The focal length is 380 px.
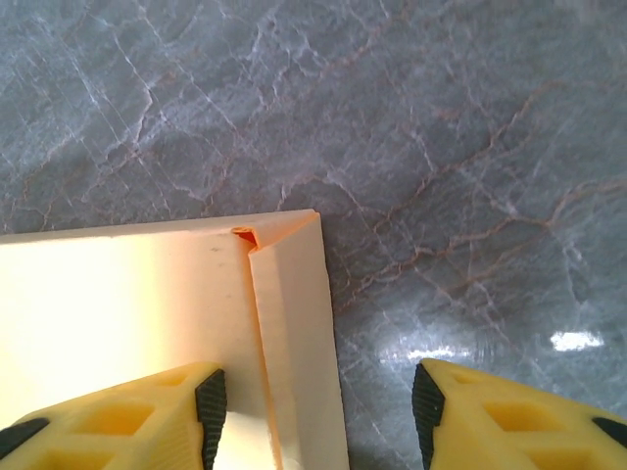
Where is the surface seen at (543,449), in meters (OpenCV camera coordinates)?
(0.034, 0.032, 0.056)

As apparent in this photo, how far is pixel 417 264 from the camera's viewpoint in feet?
0.362

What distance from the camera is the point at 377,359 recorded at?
0.121 meters

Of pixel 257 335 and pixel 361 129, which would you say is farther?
pixel 361 129

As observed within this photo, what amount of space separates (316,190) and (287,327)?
45 mm

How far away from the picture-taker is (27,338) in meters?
0.117

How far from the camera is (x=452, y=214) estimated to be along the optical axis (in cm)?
10.4

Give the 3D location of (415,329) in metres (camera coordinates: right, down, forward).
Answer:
(0.030, 0.029, 0.115)

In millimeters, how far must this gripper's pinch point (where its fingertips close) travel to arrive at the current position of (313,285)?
24

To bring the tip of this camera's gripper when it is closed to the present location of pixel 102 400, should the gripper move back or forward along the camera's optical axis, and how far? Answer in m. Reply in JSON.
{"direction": "back", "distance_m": 0.024}

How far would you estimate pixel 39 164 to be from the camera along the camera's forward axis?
0.154 m

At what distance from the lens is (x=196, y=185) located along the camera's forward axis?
0.130m

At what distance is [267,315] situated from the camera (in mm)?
85

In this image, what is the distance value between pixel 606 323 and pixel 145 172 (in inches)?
5.84

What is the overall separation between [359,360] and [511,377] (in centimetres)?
4.5

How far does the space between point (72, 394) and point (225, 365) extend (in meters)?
0.061

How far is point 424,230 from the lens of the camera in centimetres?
10.7

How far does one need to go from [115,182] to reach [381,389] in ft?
0.395

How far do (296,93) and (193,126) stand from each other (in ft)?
0.124

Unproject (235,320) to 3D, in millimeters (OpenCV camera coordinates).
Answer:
(-19, 20, 88)

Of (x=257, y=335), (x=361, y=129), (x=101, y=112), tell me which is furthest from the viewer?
(x=101, y=112)

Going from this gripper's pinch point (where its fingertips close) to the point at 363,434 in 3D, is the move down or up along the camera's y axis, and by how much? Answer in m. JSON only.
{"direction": "down", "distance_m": 0.034}

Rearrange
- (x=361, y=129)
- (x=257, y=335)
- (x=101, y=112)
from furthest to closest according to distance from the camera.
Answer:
1. (x=101, y=112)
2. (x=361, y=129)
3. (x=257, y=335)

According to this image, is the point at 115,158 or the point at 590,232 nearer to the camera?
the point at 590,232

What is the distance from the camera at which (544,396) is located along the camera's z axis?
0.228 ft

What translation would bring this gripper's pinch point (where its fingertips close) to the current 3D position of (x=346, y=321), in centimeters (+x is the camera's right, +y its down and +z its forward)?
(0.9, -0.7, 2.8)

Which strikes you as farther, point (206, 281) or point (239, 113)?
point (239, 113)
